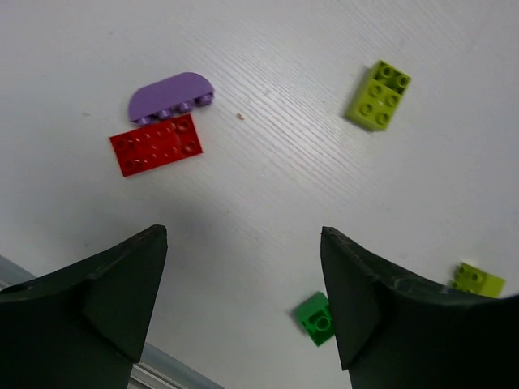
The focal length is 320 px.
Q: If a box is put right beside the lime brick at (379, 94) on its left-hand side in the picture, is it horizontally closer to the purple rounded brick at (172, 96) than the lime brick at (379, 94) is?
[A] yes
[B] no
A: [A] yes
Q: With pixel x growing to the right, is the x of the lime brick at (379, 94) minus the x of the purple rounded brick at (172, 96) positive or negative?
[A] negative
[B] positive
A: [B] positive
